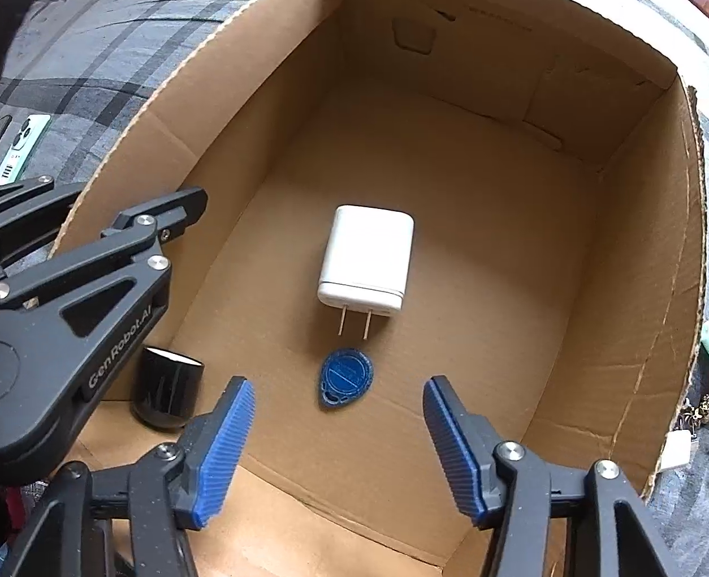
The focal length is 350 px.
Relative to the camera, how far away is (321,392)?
17.9 cm

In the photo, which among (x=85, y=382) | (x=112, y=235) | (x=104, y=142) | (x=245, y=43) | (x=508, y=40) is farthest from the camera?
(x=104, y=142)

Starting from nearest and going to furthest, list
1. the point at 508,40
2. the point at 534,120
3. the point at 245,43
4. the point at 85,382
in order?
the point at 85,382 < the point at 245,43 < the point at 508,40 < the point at 534,120

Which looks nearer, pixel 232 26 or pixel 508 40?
pixel 232 26

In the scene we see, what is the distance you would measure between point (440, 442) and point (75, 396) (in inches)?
3.96

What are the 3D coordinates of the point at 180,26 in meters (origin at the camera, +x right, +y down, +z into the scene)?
(-0.192, -0.296, 0.273)

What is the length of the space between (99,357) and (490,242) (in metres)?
0.195

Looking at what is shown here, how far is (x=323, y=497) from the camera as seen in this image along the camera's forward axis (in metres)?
0.168

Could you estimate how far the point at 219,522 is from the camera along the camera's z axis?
0.114m

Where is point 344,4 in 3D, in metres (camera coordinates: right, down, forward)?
(-0.005, -0.186, 0.172)

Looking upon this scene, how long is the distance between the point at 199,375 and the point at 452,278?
15.1 cm

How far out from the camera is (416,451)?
17.0cm

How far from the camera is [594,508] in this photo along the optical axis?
5.3 centimetres

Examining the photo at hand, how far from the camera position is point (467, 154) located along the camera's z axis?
0.681ft

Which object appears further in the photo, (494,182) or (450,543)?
(494,182)

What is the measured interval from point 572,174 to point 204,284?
0.839ft

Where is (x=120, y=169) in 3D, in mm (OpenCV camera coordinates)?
(-91, -47, 108)

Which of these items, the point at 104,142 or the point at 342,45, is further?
the point at 104,142

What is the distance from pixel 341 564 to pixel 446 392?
0.103m

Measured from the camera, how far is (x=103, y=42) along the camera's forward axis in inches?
11.16

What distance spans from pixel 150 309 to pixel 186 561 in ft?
0.242

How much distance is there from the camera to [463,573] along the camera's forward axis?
0.126 m

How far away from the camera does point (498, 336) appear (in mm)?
181
